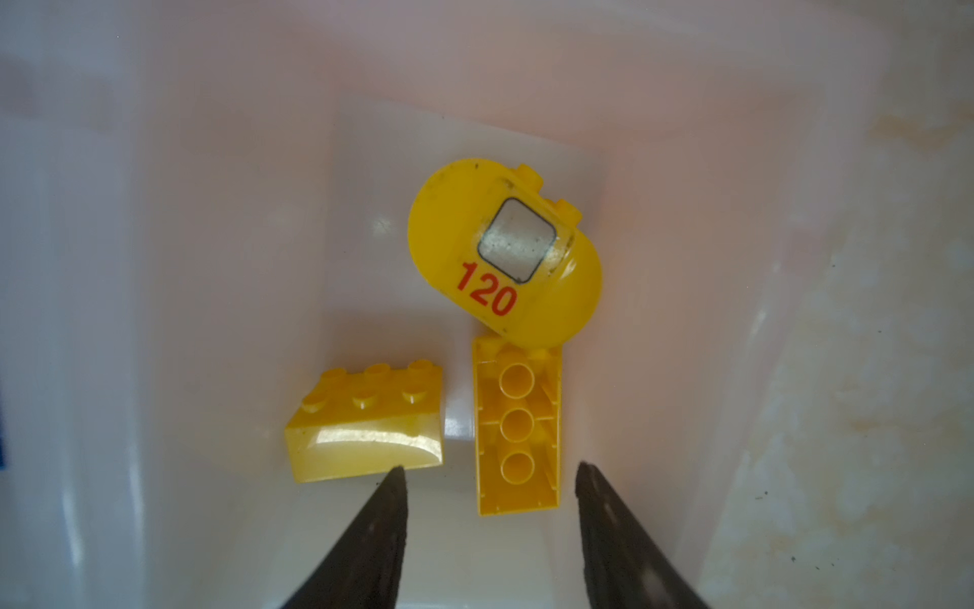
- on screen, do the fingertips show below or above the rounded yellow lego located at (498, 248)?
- The fingertips appear below the rounded yellow lego located at (498, 248) in the shot.
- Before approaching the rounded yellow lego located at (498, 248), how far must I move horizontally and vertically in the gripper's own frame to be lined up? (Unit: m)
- In the tool frame, pointing the fingers straight at the rounded yellow lego located at (498, 248) calls for a shift of 0.004 metres right and 0.053 metres up.
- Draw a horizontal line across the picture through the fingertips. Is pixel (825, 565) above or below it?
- Pixel (825, 565) appears below the fingertips in the picture.
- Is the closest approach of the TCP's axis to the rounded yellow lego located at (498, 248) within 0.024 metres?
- No
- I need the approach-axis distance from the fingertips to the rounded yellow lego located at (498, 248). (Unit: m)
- Counting only the direction the gripper points, the rounded yellow lego located at (498, 248) is ahead of the jaw tips by 0.032 metres.
